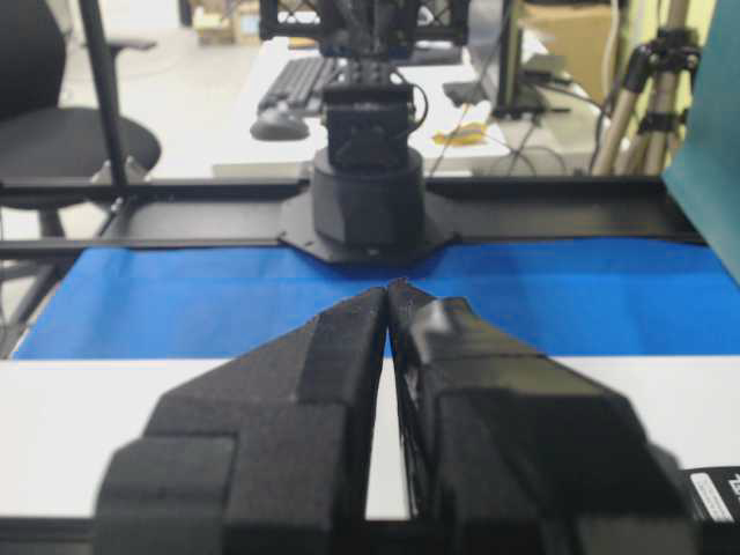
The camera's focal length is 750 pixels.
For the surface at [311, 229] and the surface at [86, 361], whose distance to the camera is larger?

surface at [311, 229]

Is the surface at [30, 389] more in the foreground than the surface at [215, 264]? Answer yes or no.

yes

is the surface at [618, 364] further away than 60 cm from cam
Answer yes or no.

no

